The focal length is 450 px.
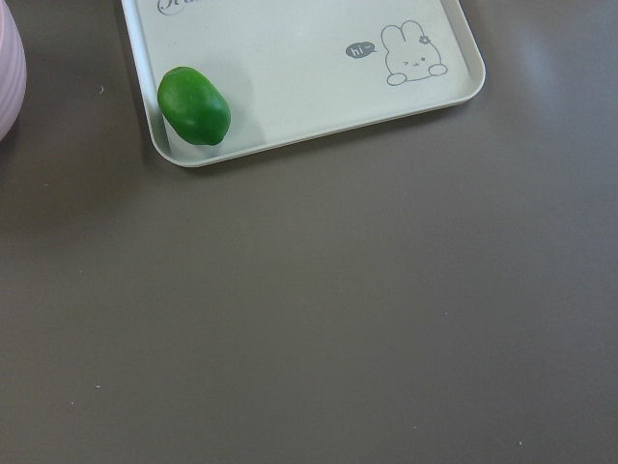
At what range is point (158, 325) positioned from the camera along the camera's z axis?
35.7 centimetres

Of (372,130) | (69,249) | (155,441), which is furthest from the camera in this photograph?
(372,130)

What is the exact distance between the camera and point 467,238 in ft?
1.273

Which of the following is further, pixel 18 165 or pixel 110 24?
pixel 110 24

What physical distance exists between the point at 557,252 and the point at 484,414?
5.98 inches

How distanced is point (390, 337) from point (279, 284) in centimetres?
10.0

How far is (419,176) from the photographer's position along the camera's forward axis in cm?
39.9

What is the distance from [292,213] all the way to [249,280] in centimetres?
6.8

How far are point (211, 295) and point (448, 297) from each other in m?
0.196

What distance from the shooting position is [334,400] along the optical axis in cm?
35.1

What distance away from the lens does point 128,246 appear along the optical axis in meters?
0.370

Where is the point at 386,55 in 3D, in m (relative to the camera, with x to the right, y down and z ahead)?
(0.073, -0.169, 0.425)

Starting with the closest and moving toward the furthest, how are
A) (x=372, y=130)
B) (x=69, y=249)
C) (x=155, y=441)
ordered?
(x=155, y=441), (x=69, y=249), (x=372, y=130)

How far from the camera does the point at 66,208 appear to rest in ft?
1.230

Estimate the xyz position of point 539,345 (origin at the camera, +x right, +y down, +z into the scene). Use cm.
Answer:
(19.0, 9.1, 37.0)

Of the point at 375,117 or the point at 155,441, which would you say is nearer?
the point at 155,441

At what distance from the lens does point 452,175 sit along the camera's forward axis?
1.316 feet

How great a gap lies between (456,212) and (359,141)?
0.106m

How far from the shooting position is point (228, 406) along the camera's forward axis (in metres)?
0.346

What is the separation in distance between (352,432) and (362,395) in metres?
0.028

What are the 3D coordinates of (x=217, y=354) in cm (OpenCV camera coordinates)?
(-7.2, 9.4, 35.5)

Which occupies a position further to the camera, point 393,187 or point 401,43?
point 401,43

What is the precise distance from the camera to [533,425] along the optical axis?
355mm
